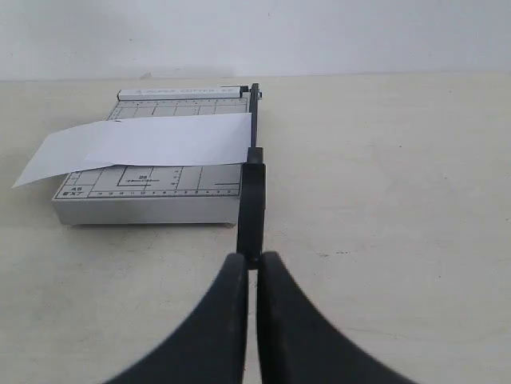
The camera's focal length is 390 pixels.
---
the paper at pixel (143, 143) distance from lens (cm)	43.8
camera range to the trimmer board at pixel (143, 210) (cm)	37.1
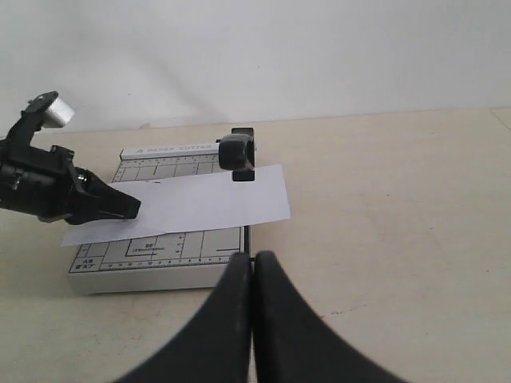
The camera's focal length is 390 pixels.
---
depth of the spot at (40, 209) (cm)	35.3
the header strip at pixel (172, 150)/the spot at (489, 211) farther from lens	header strip at pixel (172, 150)
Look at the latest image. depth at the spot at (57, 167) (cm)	35.6
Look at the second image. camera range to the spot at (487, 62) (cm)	62.4
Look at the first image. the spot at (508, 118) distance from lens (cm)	52.1
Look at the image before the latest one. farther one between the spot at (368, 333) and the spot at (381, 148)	spot at (381, 148)
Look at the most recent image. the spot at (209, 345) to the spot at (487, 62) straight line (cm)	70.1
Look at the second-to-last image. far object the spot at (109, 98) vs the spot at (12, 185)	spot at (109, 98)
